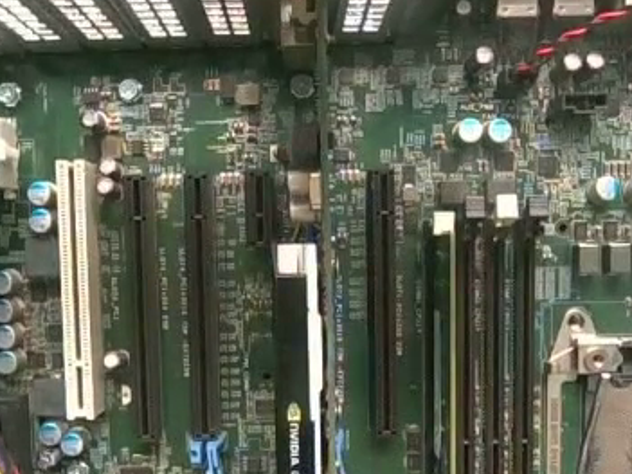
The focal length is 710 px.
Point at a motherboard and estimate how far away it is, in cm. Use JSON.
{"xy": [425, 274], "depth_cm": 24.3}
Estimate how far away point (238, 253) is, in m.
0.245
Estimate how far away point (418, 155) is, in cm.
24.2
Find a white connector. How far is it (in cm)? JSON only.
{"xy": [78, 204], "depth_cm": 23.1}
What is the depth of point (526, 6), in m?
0.223
